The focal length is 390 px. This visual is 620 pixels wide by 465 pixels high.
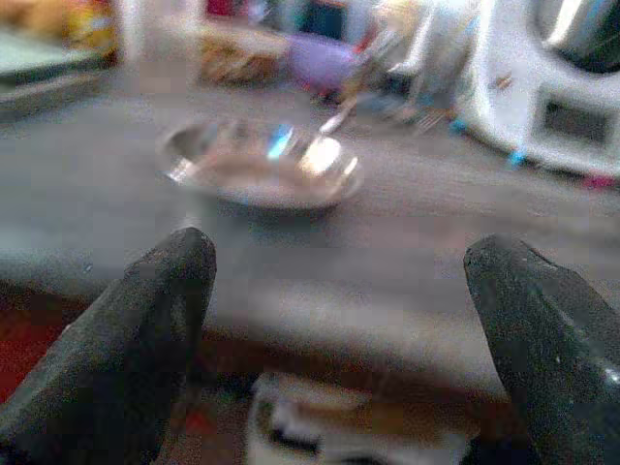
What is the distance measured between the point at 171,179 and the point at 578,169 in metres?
0.50

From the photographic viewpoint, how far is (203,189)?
9.47 inches

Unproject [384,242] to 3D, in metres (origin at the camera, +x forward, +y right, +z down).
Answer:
(0.264, 0.050, 0.010)

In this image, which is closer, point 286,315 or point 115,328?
point 115,328

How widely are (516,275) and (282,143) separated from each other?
0.25m

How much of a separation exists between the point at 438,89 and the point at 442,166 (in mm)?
368

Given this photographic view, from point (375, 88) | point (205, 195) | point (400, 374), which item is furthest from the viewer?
point (375, 88)

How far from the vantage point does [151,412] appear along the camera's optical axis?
67mm

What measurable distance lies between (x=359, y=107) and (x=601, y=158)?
316 mm

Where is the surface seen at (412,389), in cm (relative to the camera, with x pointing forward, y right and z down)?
(18.3, 4.8, 7.6)

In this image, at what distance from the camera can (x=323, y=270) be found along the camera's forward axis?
222mm

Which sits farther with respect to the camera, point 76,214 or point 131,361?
point 76,214

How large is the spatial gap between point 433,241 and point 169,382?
23.8cm

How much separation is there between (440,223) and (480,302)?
0.22 m

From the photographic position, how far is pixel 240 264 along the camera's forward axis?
0.21m

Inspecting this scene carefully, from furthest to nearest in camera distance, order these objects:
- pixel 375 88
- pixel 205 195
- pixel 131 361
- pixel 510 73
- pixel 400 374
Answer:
pixel 375 88
pixel 510 73
pixel 205 195
pixel 400 374
pixel 131 361

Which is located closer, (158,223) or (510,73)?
(158,223)

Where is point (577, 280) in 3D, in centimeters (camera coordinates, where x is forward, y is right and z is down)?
(7.3, 5.0, 1.0)

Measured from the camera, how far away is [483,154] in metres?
0.50

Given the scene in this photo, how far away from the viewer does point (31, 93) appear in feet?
1.09

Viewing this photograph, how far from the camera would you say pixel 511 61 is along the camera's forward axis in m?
0.52

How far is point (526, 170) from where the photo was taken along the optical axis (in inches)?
19.27

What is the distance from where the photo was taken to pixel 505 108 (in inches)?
20.00
